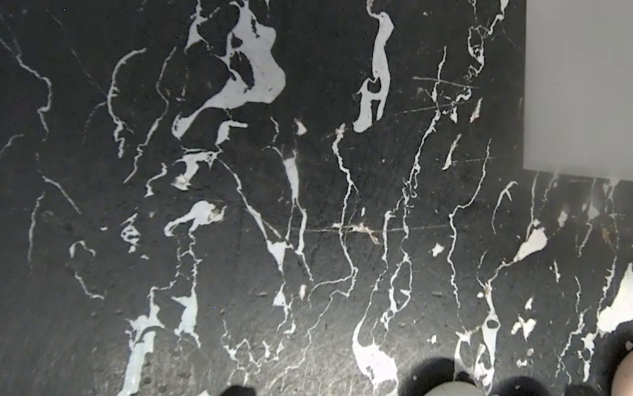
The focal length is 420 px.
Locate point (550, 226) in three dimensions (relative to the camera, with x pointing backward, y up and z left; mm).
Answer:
(-211, -15, -128)

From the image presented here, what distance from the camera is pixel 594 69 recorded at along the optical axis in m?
0.151

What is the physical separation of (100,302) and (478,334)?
0.170 m

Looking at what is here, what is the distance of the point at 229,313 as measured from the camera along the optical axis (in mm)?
198

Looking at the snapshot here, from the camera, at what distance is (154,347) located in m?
0.197

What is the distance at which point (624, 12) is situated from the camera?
13.4cm

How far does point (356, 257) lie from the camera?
20.1cm

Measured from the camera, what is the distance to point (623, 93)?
0.137 metres

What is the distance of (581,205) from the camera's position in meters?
0.212

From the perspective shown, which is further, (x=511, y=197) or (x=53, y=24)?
(x=511, y=197)

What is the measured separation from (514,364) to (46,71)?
0.804 ft

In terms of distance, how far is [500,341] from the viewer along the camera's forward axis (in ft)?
0.705

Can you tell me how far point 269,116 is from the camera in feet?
0.625

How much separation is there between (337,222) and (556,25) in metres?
0.134

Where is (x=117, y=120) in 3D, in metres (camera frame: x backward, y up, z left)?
(-0.185, 0.029, 0.074)

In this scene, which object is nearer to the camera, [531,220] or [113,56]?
[113,56]

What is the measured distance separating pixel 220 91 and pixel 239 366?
0.111 metres

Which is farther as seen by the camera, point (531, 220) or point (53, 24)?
point (531, 220)

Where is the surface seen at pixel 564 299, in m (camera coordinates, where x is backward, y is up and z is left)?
(-0.217, -0.055, -0.139)

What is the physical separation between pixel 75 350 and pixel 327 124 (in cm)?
12.9

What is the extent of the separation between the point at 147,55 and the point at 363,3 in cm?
9.1
